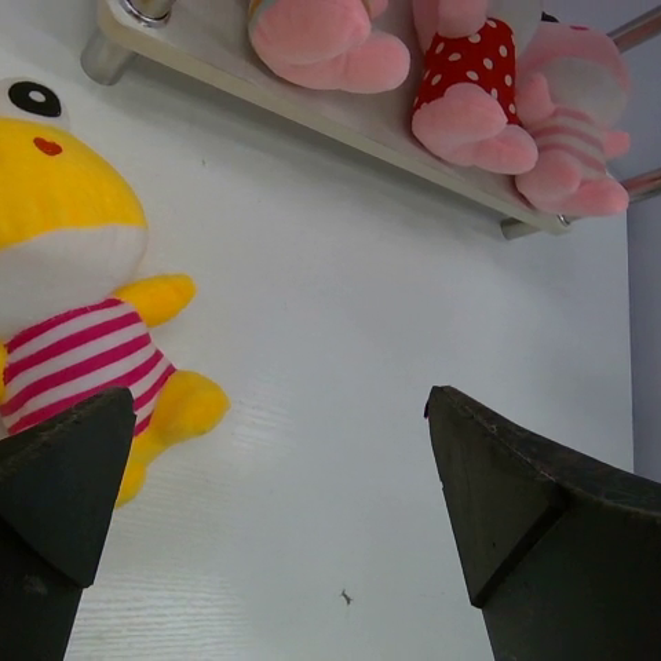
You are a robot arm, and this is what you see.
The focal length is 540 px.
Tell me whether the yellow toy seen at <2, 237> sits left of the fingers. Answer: yes
